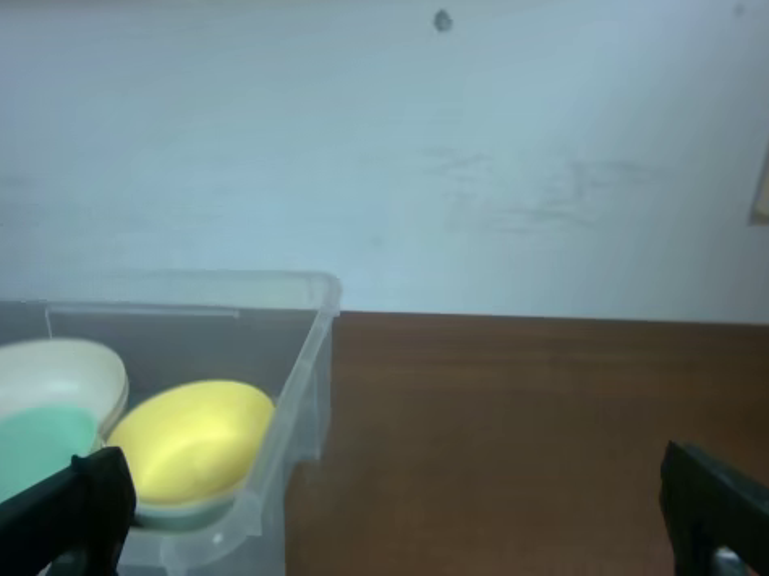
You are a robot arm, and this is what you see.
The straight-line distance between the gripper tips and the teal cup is 0.305 metres.
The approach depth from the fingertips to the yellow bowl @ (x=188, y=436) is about 0.260 metres.
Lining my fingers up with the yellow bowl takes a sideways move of 0.159 metres to the left.
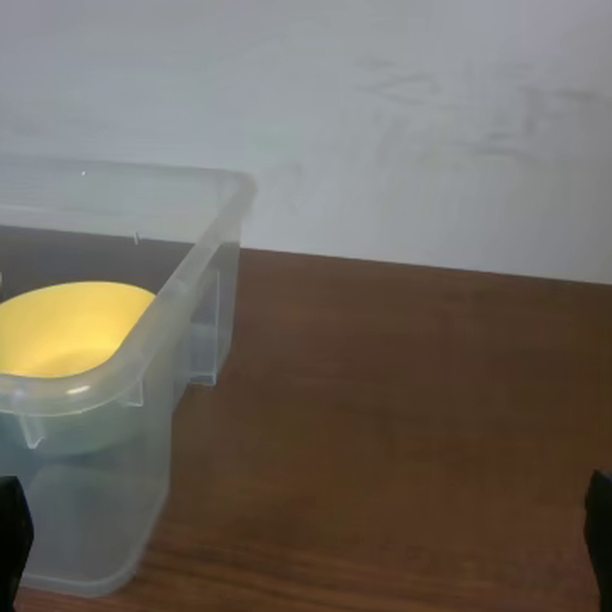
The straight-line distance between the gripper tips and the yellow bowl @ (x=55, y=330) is 0.329 metres.
